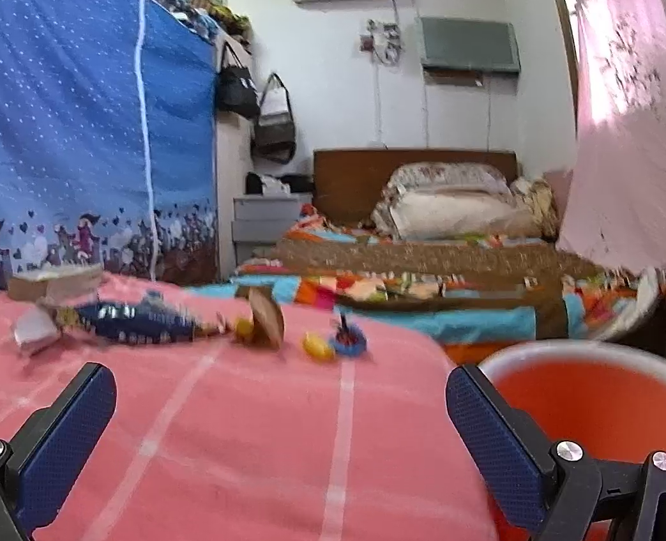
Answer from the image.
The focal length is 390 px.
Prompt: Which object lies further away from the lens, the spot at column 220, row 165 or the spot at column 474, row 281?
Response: The spot at column 220, row 165 is farther.

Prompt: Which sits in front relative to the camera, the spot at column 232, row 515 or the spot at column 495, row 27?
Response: The spot at column 232, row 515 is nearer the lens.

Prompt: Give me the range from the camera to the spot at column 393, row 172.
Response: I'd say 2.52 m.

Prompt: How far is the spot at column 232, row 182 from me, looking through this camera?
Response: Estimated at 2.31 m.

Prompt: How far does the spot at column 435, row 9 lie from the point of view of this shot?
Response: About 2.38 m.

